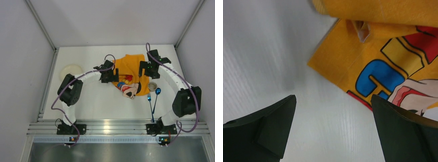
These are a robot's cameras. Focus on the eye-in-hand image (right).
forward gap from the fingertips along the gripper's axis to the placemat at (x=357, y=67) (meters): 0.040
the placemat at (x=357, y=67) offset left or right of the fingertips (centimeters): 3.1 right
